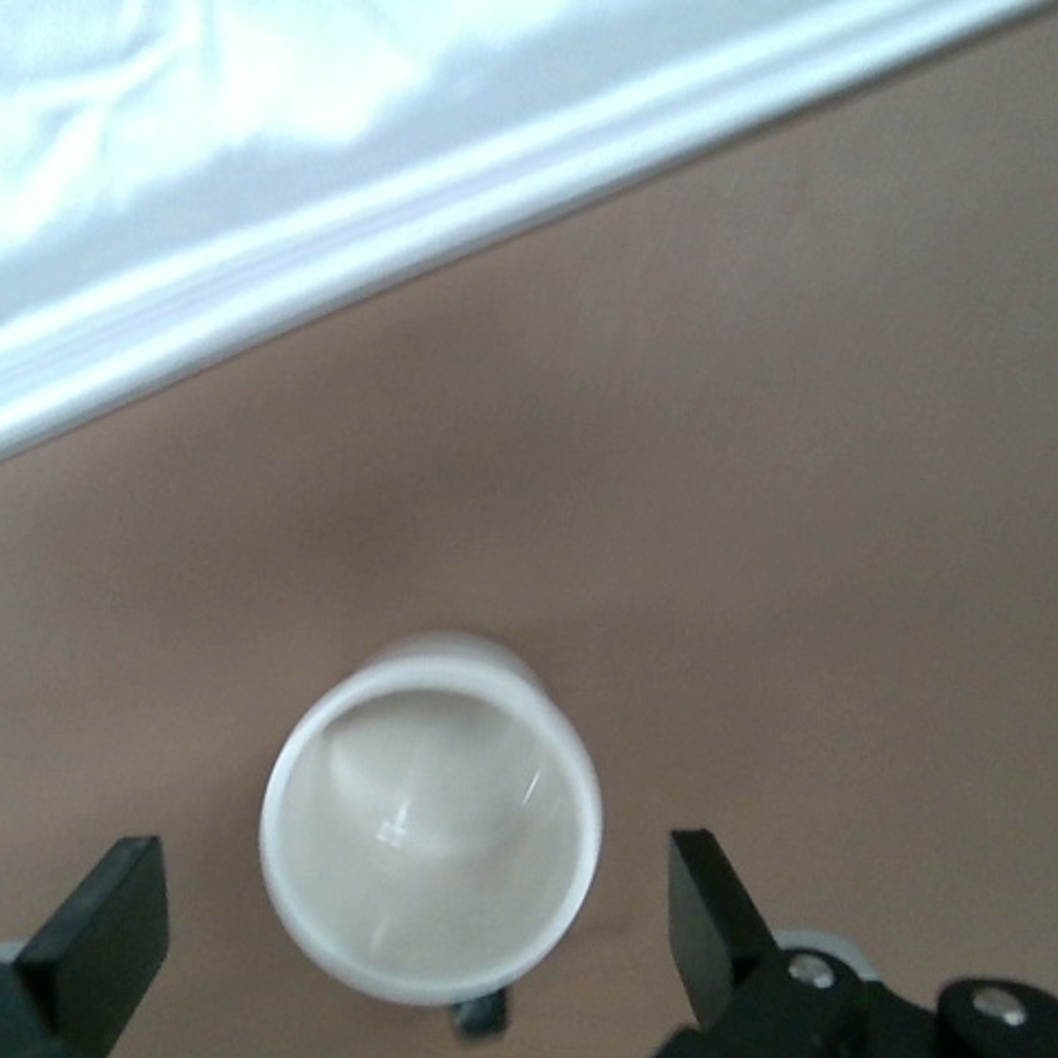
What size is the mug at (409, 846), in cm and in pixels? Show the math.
Real size ≈ 10.0 cm
Edge pixels: (294, 936), (569, 723)
Size in pixels = √((569 − 294)² + (936 − 723)²) = 348 px
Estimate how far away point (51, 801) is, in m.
0.329
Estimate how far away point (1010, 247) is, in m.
0.318
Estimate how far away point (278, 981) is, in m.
0.330
